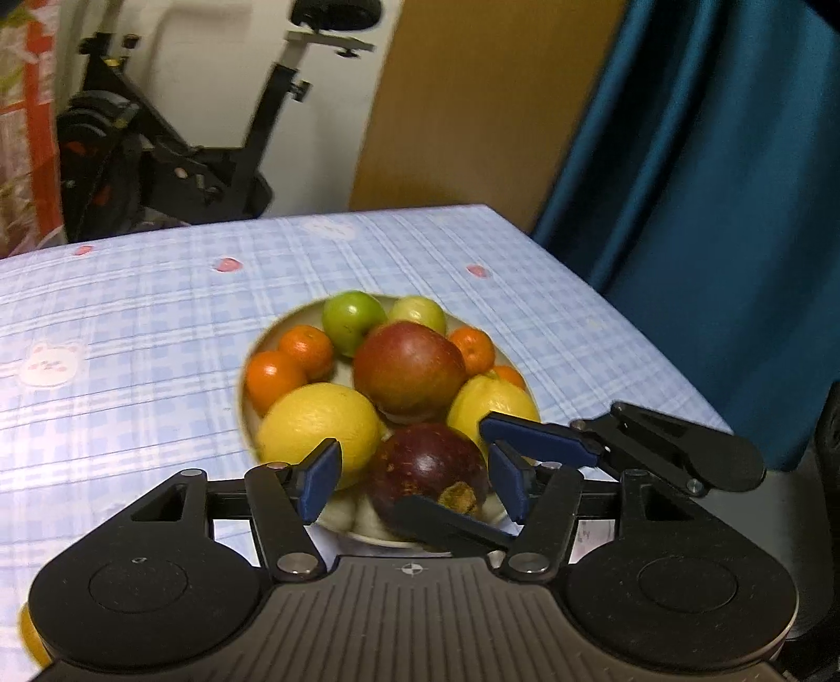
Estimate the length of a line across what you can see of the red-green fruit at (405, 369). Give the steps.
Physical span ≈ 6.2 cm
Edges: (365, 339), (450, 403)
Span in pixels = sqrt((450 - 365)^2 + (403 - 339)^2) = 106 px
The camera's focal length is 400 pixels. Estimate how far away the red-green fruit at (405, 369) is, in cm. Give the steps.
Depth = focal length * physical span / span in pixels = 400 * 6.2 / 106 = 23.4 cm
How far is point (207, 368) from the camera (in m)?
0.24
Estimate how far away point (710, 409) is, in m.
0.37
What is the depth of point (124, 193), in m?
0.82
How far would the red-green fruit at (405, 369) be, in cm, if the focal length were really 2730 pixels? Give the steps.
Depth = focal length * physical span / span in pixels = 2730 * 6.2 / 106 = 159.7 cm
